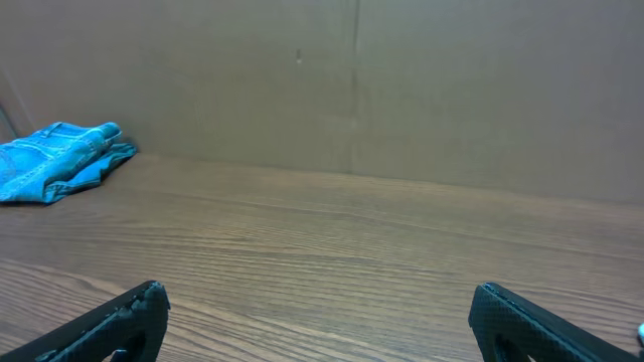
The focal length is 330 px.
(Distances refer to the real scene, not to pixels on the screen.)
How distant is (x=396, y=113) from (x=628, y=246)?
0.368m

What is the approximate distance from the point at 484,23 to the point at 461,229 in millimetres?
305

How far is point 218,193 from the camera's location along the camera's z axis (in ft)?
1.880

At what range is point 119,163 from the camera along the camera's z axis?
70.0 cm

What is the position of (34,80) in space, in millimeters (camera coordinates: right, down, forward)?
(-669, -232, 760)

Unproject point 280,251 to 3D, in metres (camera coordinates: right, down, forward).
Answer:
(-0.050, 0.093, 0.421)

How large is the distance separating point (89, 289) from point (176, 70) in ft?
1.457

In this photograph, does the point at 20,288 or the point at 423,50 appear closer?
the point at 20,288

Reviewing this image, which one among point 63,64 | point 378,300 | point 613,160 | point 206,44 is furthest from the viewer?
point 63,64

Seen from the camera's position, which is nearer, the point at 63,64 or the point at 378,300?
the point at 378,300

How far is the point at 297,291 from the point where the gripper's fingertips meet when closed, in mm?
279

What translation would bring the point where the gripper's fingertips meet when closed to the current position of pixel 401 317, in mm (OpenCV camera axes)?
(83, 103, 229)

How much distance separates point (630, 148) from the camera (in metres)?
0.494

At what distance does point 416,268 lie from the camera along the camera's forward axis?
1.281ft

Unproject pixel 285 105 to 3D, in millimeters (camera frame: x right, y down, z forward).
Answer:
(-64, -141, 618)

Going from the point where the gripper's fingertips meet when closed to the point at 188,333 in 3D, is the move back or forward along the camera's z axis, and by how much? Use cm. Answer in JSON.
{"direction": "forward", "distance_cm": 21.4}

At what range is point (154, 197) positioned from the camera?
56.2 cm

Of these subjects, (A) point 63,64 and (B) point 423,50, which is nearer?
(B) point 423,50

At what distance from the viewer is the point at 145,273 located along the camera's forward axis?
386 millimetres

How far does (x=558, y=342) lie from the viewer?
62 millimetres

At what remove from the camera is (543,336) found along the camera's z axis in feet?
0.216

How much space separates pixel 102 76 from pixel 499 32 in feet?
2.529

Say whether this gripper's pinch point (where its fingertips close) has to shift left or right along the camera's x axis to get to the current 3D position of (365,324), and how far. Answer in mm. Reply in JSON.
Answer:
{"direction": "right", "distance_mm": 46}

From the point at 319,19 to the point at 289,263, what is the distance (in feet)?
1.292

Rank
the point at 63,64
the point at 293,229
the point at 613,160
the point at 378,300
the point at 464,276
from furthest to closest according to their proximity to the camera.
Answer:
the point at 63,64 → the point at 613,160 → the point at 293,229 → the point at 464,276 → the point at 378,300

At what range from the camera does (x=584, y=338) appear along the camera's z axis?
61 mm

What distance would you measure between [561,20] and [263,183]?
0.524m
